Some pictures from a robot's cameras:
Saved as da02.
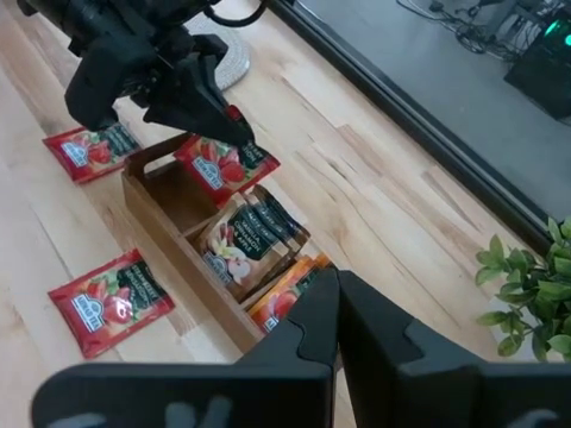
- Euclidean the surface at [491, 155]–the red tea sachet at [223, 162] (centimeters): 207.5
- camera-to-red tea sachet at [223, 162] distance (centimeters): 33.9
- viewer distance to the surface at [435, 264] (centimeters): 42.5
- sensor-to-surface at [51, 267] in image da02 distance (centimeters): 32.6
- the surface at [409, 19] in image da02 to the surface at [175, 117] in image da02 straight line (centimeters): 286.6
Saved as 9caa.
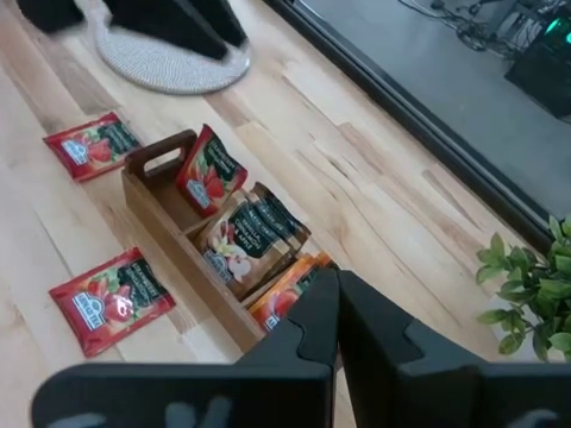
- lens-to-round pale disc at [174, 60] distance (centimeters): 50.2
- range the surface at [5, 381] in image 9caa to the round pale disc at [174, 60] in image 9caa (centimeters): 39.3
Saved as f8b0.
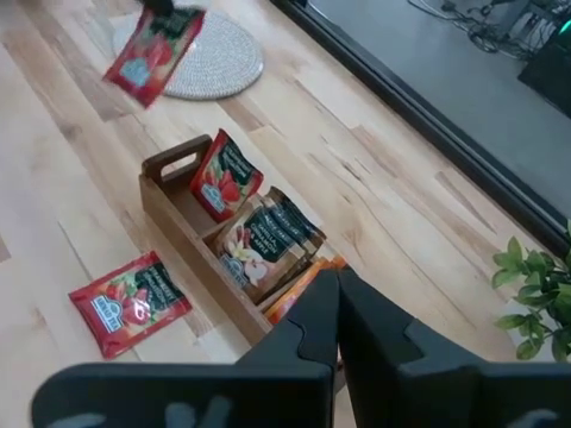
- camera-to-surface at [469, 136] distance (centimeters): 203.6
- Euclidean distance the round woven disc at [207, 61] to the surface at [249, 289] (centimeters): 34.1
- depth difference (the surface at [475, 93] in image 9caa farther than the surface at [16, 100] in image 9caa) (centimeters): 189.7
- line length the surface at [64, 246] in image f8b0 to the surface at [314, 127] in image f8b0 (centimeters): 31.4
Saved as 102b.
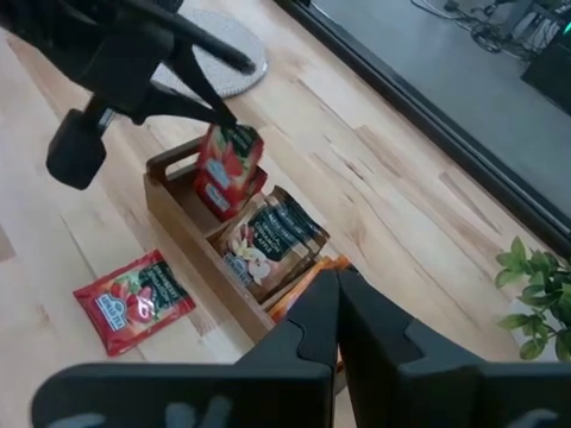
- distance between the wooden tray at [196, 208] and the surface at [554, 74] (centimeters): 269.2
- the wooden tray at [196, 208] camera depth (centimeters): 38.6
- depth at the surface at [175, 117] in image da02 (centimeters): 31.2
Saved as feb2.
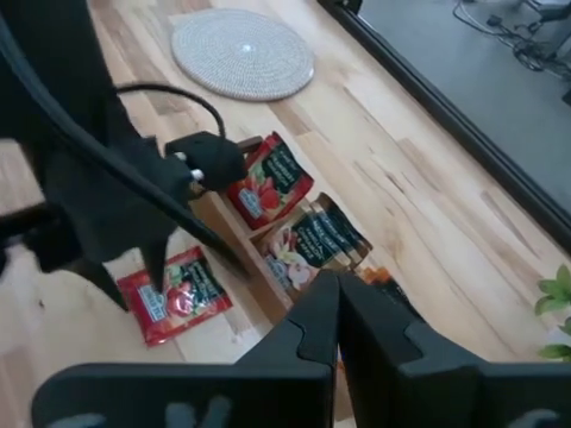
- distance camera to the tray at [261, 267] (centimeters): 31.4
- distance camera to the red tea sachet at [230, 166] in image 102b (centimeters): 33.4
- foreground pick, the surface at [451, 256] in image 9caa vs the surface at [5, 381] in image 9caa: surface at [5, 381] in image 9caa
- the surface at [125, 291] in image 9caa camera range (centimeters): 32.5
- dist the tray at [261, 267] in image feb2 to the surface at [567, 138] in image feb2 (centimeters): 251.3
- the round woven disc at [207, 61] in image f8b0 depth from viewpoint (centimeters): 52.1
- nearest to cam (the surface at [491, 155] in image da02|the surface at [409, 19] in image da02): surface at [491, 155] in image da02
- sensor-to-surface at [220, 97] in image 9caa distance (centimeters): 49.1
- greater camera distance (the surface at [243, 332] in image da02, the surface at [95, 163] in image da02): surface at [95, 163] in image da02
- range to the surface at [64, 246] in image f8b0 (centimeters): 34.2
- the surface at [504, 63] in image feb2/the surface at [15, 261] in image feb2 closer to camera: surface at [15, 261] in image feb2
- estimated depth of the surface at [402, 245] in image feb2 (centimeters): 41.6
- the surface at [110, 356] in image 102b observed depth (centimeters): 29.9
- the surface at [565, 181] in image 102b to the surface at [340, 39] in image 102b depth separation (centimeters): 136.3
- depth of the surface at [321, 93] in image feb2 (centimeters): 53.2
